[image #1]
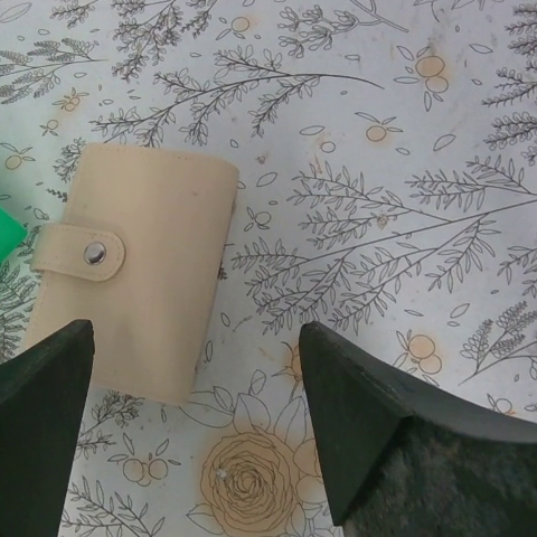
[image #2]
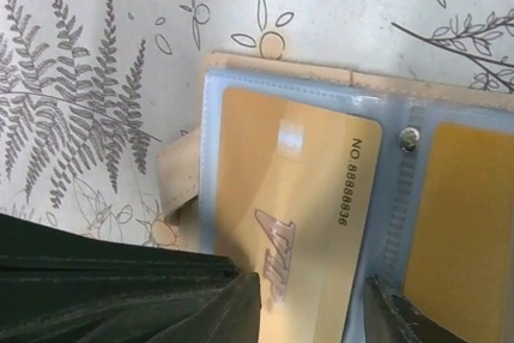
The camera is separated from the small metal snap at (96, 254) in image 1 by 20.3 centimeters.
